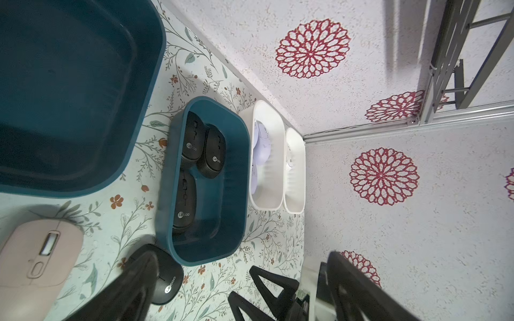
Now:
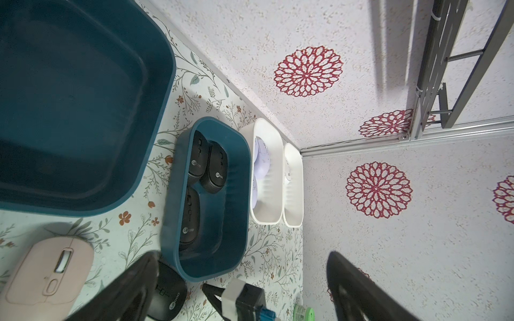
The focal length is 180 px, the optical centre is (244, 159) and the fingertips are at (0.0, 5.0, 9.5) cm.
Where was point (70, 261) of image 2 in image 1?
[56, 244]
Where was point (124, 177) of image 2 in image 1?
[112, 158]
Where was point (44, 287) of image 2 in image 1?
[28, 269]
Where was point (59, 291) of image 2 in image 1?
[45, 274]
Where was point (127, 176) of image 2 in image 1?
[114, 157]
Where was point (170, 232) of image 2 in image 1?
[164, 216]
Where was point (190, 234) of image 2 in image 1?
[186, 219]
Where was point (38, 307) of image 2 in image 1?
[23, 290]
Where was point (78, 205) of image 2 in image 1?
[63, 187]
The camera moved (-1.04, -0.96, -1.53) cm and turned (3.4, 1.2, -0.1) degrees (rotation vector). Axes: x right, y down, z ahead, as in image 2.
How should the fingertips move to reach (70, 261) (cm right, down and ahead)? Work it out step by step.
Same point in image 1: (56, 244)
Lens distortion: small
Corrected for the turn = (56, 244) rotated by (-3.4, -1.2, 0.1) degrees = (42, 259)
Disparity in x = 42 − 70 = -28 px
Pixels from centre = 42 − 244 = -202 px
Depth = (focal length × move right − pixels from centre × move ahead) ÷ disparity = (180 × (-1.04) − (-202) × (-1.53)) ÷ (-28) = (-187.2 − 309.06) ÷ (-28) = -496.26 ÷ (-28) = 17.7 cm
Right of the camera ≈ -17.3 cm
Down from the camera ≈ 9.5 cm
From the fingertips = (right, down, depth) − fingertips = (-17.3, 9.5, 17.7) − (0.0, 5.0, 9.5) = (-17.3, 4.5, 8.2) cm
Between the fingers? no
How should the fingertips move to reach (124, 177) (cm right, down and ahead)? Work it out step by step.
Same point in image 1: (112, 158)
Lens distortion: small
Corrected for the turn = (112, 158) rotated by (-3.4, -1.2, 0.1) degrees = (106, 169)
Disparity in x = 106 − 124 = -18 px
Pixels from centre = 106 − 244 = -138 px
Depth = (focal length × move right − pixels from centre × move ahead) ÷ disparity = (180 × (-1.04) − (-138) × (-1.53)) ÷ (-18) = (-187.2 − 211.14) ÷ (-18) = -398.34 ÷ (-18) = 22.1 cm
Right of the camera = (x − centre x) × depth ÷ focal length = (124 − 244) × 22.1 ÷ 180 = -14.7 cm
Down from the camera = (y − centre y) × depth ÷ focal length = (177 − 159) × 22.1 ÷ 180 = 2.2 cm
From the fingertips = (right, down, depth) − fingertips = (-14.7, 2.2, 22.1) − (0.0, 5.0, 9.5) = (-14.7, -2.8, 12.6) cm
Between the fingers? no
